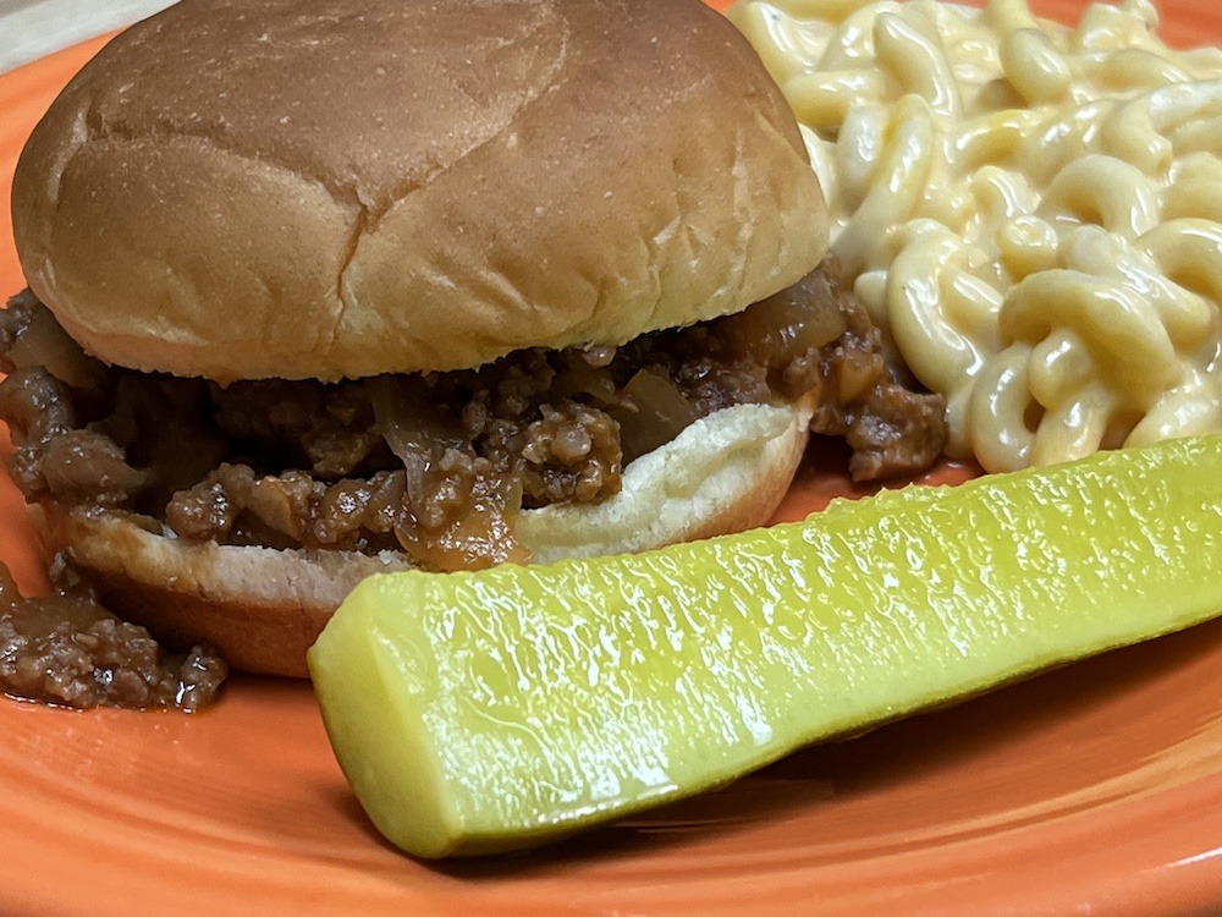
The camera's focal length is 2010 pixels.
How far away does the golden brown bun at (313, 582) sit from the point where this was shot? 25.2 cm.
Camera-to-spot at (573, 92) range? 24.8 cm.
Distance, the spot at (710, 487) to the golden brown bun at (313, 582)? 5.4 cm.
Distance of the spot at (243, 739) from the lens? 25.4 cm.
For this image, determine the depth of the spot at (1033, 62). 32.8 cm.
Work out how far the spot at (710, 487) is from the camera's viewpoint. 26.8 cm.
